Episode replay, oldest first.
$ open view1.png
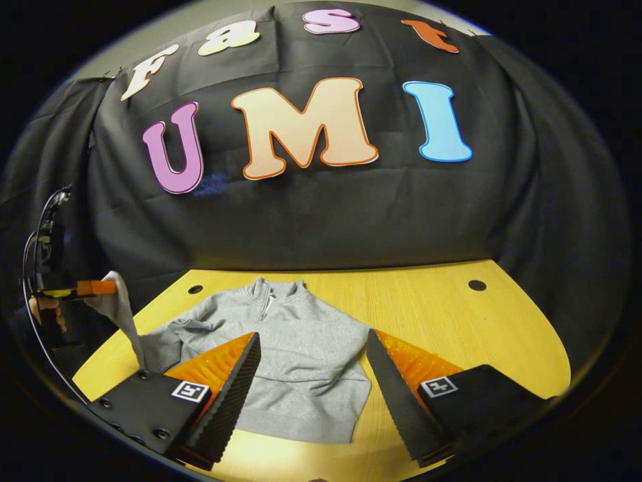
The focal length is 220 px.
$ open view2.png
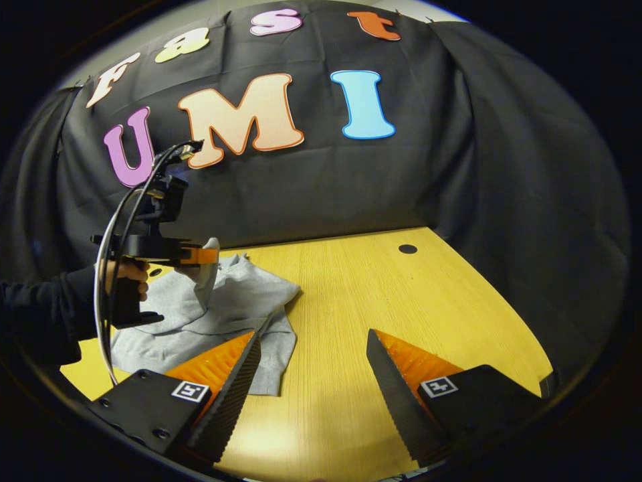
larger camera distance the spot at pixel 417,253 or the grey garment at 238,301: The spot at pixel 417,253.
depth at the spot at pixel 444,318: 344 mm.
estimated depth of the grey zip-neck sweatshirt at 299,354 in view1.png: 309 mm.
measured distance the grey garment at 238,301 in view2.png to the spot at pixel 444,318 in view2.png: 415 mm.
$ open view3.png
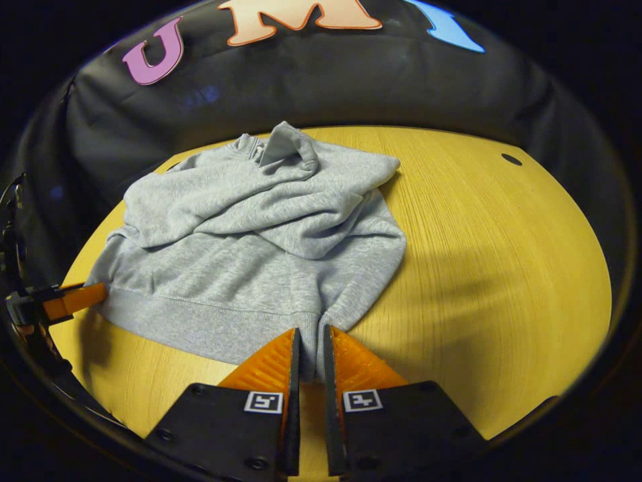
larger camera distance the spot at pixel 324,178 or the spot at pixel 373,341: The spot at pixel 324,178.
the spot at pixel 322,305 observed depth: 157 mm.
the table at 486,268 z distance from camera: 162 mm.
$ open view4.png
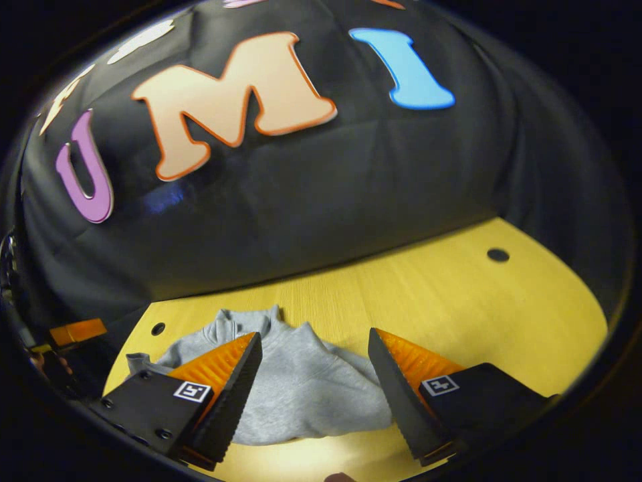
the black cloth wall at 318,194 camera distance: 411 mm.
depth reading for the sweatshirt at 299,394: 195 mm.
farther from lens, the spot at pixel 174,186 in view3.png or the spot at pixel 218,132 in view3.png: The spot at pixel 218,132 in view3.png.
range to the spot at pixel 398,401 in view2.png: 72 mm.
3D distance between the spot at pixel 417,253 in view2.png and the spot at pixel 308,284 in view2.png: 336 mm.
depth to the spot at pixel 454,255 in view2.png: 547 mm.
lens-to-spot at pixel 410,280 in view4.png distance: 396 mm.
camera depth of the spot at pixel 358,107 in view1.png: 518 mm.
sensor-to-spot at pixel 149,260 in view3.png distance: 202 mm.
